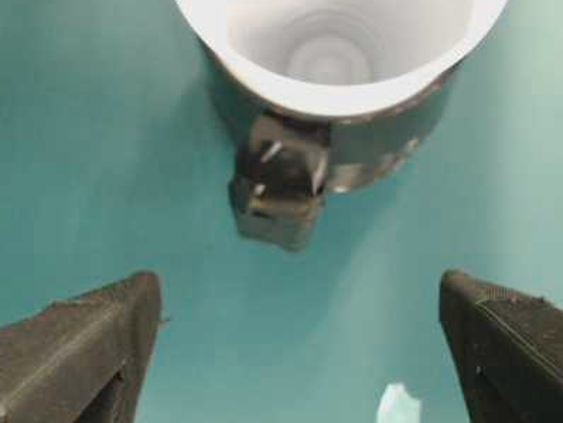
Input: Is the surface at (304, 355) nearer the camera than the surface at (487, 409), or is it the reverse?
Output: The surface at (487, 409).
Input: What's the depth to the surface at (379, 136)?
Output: 0.220 m.
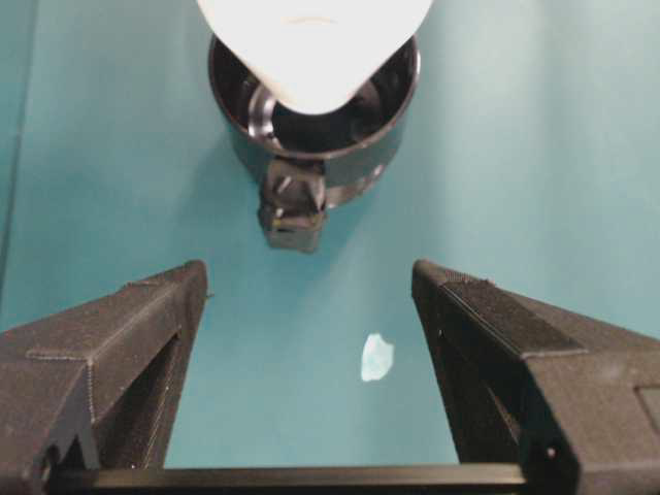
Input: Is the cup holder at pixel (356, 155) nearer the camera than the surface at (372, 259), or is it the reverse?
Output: The cup holder at pixel (356, 155).
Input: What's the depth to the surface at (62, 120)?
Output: 0.283 m.
